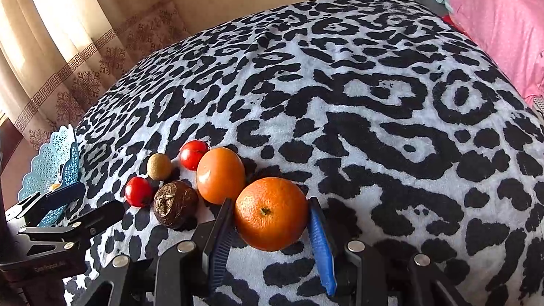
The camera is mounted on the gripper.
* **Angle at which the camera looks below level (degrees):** 49 deg
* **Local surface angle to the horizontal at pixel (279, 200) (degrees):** 22 deg
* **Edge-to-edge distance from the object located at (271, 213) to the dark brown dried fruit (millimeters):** 63 millimeters
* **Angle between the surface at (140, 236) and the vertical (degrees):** 90 deg
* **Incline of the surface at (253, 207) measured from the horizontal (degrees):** 8 deg
